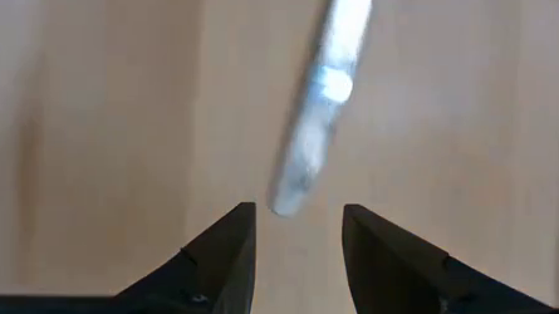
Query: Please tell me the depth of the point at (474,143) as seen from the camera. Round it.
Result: I'd estimate 23cm.
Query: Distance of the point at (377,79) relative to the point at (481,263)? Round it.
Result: 12cm or so.
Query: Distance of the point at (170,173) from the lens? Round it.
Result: It's roughly 14cm from the lens.
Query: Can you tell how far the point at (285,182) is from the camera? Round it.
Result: 17cm, roughly.
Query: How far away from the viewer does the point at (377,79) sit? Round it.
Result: The depth is 19cm.
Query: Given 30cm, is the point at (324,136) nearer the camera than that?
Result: yes
